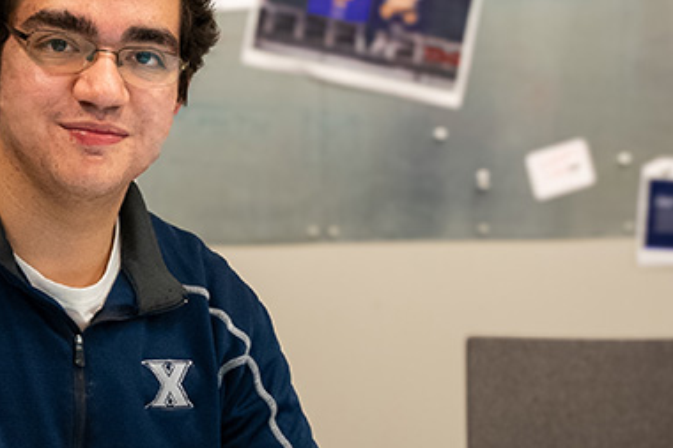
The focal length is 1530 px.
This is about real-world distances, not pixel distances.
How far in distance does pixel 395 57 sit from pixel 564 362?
1.05 m

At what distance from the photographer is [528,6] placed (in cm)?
309

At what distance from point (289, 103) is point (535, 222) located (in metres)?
0.55

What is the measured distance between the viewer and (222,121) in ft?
9.63

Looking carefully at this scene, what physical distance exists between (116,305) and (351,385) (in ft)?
5.20

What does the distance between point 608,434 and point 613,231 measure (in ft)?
3.46

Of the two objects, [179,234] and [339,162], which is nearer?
[179,234]

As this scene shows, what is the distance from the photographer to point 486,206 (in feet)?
10.1

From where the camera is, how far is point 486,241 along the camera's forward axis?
3074 mm

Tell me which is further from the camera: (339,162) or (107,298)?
(339,162)

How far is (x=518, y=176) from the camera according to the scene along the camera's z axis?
3086 mm

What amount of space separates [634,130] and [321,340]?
76cm

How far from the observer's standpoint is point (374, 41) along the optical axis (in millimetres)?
3013

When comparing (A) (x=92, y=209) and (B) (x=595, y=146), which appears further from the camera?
(B) (x=595, y=146)

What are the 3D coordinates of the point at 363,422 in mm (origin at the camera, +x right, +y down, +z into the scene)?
(53, 391, 3026)

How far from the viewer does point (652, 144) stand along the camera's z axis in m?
3.16

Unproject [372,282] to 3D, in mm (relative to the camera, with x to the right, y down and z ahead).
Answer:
(70, 115, 3019)

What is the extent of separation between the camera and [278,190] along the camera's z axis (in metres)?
2.97

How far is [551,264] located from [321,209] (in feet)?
1.58

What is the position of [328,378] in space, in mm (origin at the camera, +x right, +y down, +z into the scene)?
(-16, 302, 3007)

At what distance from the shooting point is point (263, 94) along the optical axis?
2.96 meters
